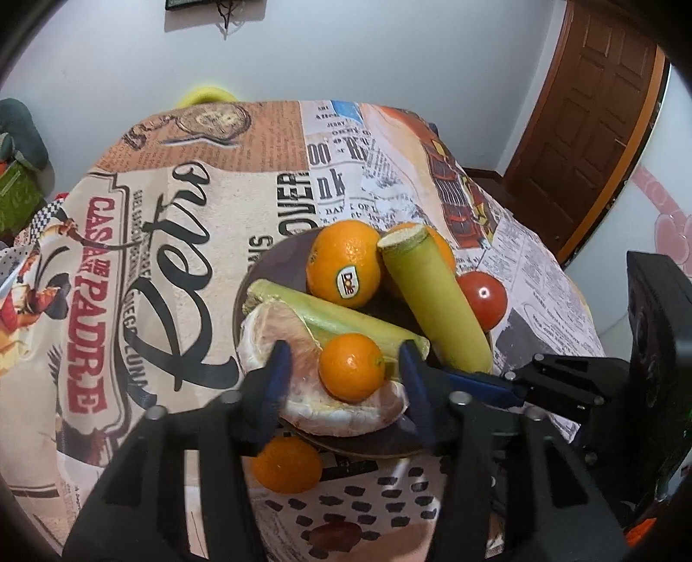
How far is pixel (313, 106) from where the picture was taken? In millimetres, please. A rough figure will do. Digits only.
433
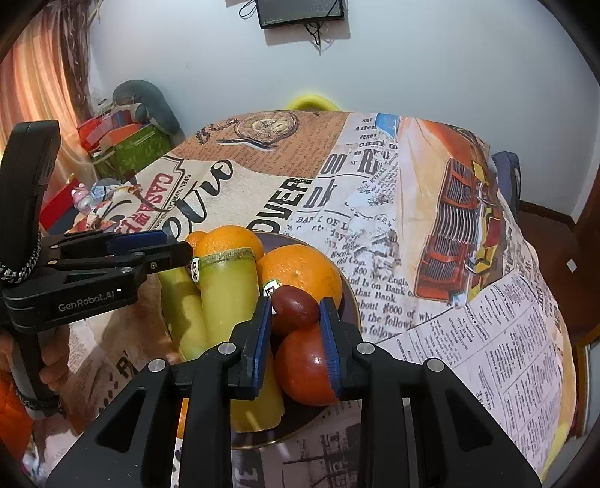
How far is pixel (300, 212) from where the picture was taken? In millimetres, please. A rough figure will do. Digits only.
277
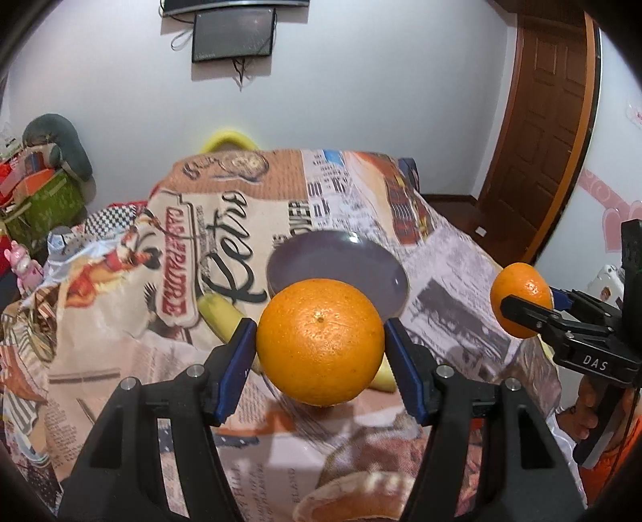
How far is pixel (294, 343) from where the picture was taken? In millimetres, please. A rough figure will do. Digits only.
97
